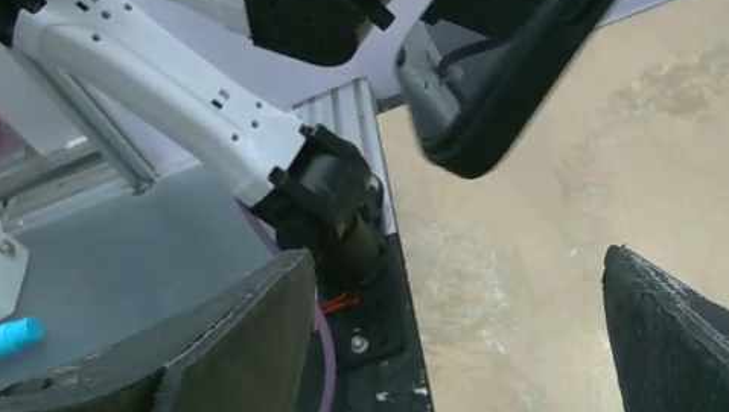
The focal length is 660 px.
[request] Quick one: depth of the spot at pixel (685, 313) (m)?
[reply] Approximately 0.095 metres.
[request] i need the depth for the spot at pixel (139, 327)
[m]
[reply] Its depth is about 0.676 metres.
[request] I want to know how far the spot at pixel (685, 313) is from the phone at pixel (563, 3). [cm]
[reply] About 6.5 centimetres.
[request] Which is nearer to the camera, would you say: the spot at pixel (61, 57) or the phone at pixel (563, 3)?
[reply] the phone at pixel (563, 3)
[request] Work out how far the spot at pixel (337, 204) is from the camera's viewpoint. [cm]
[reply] That's 50.8 centimetres.
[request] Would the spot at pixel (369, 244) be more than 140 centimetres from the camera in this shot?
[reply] No.
